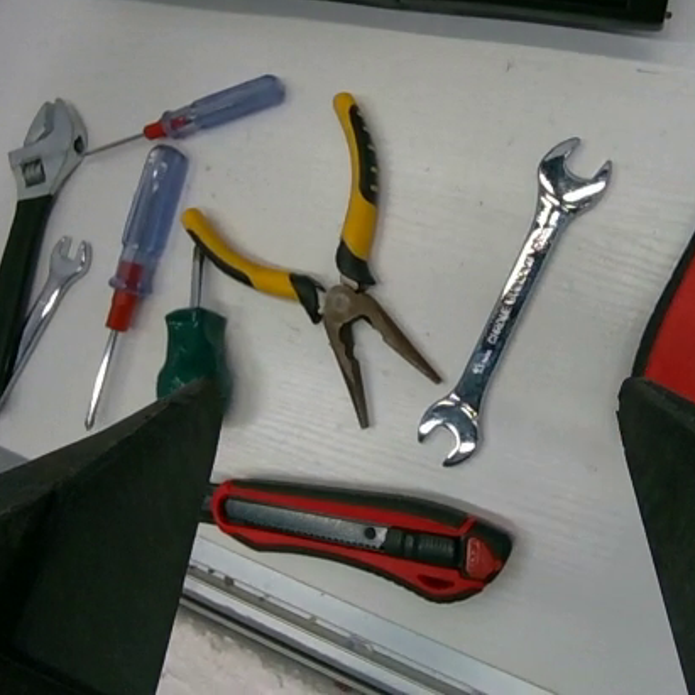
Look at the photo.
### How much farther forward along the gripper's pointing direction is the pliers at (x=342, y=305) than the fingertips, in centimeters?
12.6 cm

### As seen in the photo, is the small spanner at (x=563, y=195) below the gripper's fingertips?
No

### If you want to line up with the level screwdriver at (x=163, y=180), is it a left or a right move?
Left

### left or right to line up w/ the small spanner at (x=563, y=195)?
Right

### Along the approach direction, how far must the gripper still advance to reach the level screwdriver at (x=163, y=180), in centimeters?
20.1 cm

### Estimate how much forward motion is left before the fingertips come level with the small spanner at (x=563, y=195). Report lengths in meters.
0.148 m

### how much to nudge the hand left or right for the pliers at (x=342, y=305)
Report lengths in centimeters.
3.6 cm left

